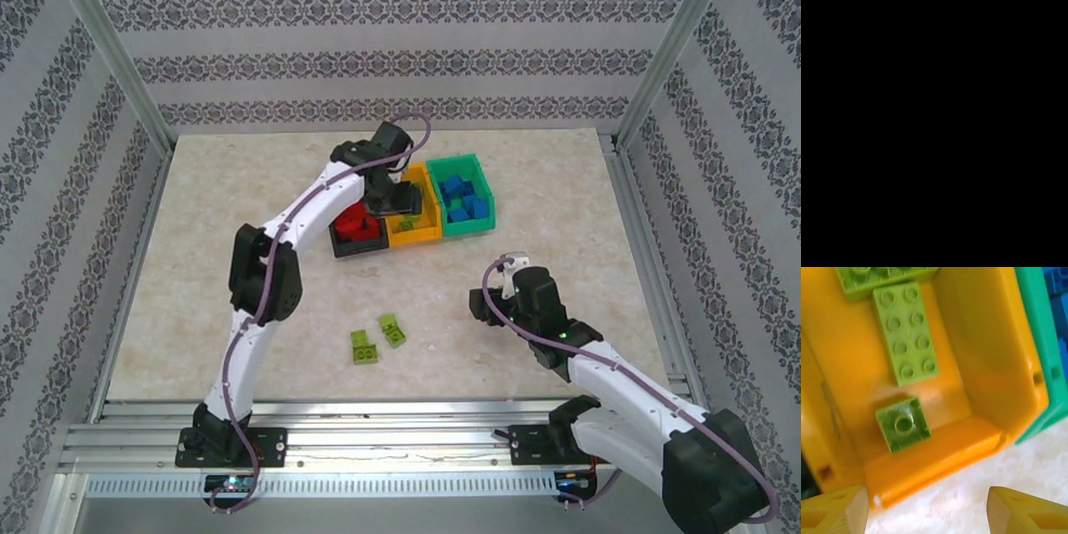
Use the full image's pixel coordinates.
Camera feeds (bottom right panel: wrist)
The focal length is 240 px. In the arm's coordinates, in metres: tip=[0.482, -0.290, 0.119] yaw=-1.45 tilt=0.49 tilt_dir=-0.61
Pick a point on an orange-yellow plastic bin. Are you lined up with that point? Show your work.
Orange-yellow plastic bin: at (936, 466)
Spot straight below the gripper: (892, 450)
Gap right in the picture ≈ 0.023 m
Gap up in the picture ≈ -0.007 m
Picture right, in the arm's axes = (cos(yaw), sin(yaw)) = (cos(-1.45), sin(-1.45)) = (0.121, -0.993)
Picture up, in the arm's axes = (-sin(yaw), cos(yaw)) = (0.993, 0.121)
Move = gap right * picture right + gap up * picture up = 0.023 * (0.121, -0.993) + (-0.007) * (0.993, 0.121) = (-0.004, -0.024) m
New position = tip + move = (0.482, -0.290) + (-0.004, -0.024) = (0.478, -0.314) m
Length of the move = sqrt((-0.004)^2 + (-0.024)^2) = 0.024 m
Lined up (within 0.02 m)? 0.024 >= 0.02, so no
